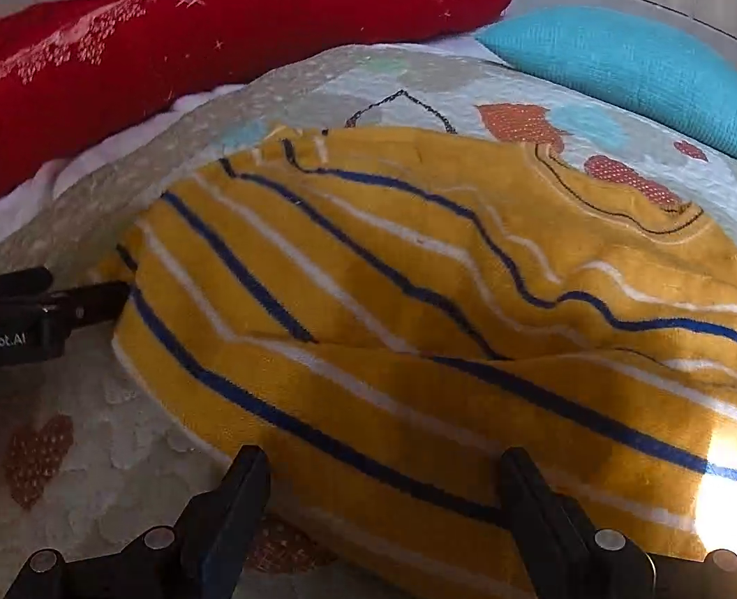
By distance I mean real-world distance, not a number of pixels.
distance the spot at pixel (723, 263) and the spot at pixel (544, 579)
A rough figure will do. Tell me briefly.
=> Estimated: 22 cm.
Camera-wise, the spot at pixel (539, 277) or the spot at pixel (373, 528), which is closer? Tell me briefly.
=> That would be the spot at pixel (373, 528).
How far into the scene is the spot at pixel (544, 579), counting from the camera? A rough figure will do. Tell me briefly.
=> About 7 cm from the camera.
